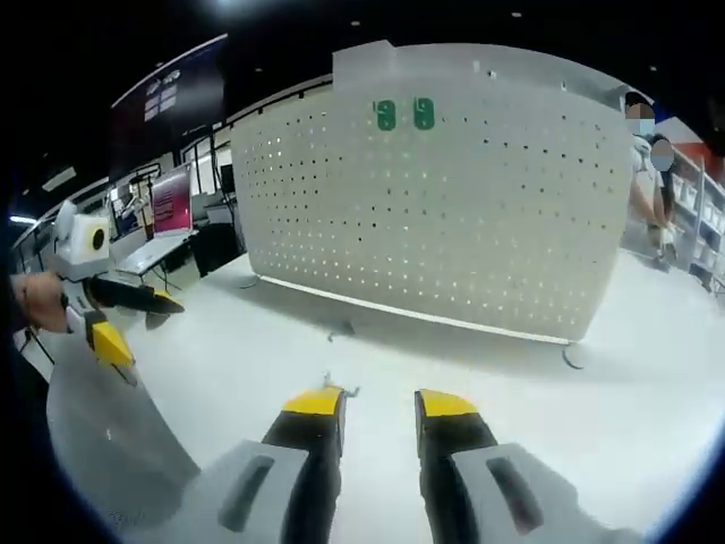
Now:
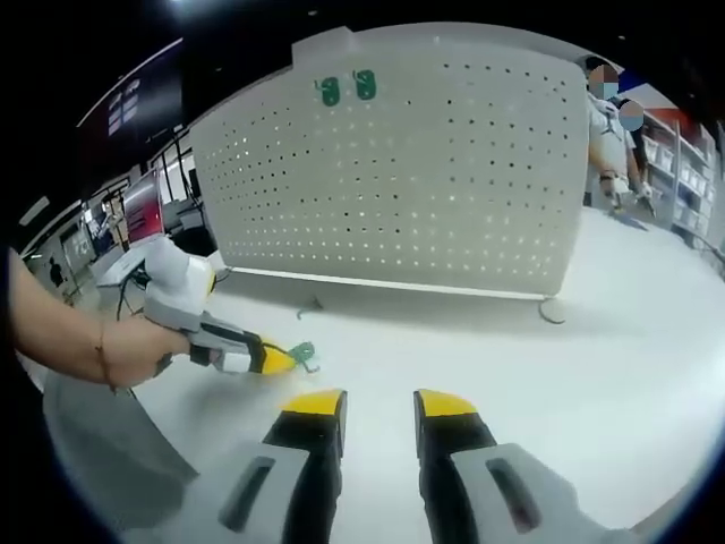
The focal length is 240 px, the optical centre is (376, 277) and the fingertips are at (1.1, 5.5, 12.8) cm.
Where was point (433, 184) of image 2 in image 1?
[473, 221]
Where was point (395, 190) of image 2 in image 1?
[435, 223]
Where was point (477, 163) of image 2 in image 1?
[517, 206]
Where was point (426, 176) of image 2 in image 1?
[467, 212]
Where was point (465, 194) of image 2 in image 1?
[502, 233]
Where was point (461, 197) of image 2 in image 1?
[498, 236]
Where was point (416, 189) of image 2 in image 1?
[455, 224]
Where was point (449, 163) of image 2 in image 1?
[491, 203]
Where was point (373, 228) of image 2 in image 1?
[405, 256]
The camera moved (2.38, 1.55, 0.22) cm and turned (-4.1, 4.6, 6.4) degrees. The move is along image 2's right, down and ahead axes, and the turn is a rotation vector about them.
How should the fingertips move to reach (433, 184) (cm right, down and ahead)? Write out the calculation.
Same point in image 1: (473, 221)
Lens distortion: too large to triangulate
Depth: about 28.9 cm
Right of the camera: about 7.4 cm
Down from the camera: about -12.2 cm
From the fingertips = (right, down, depth) - fingertips = (7.4, -12.2, 28.9) - (1.1, 5.5, 12.8) = (6.3, -17.7, 16.1) cm
If I closed now, would that point be between the fingertips? no
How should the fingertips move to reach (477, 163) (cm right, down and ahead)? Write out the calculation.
Same point in image 1: (517, 206)
Lens distortion: too large to triangulate
Depth: about 25.6 cm
Right of the camera: about 12.6 cm
Down from the camera: about -14.2 cm
From the fingertips = (right, down, depth) - fingertips = (12.6, -14.2, 25.6) - (1.1, 5.5, 12.8) = (11.5, -19.7, 12.8) cm
If I closed now, would that point be between the fingertips? no
